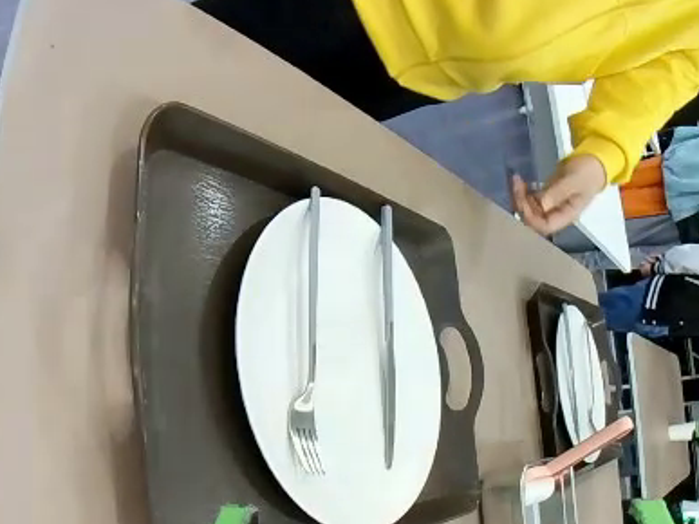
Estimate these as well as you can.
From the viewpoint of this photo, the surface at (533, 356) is 34.7 in away.
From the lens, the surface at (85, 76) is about 14.5 in away.
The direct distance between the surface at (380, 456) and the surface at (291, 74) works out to 12.7 in.
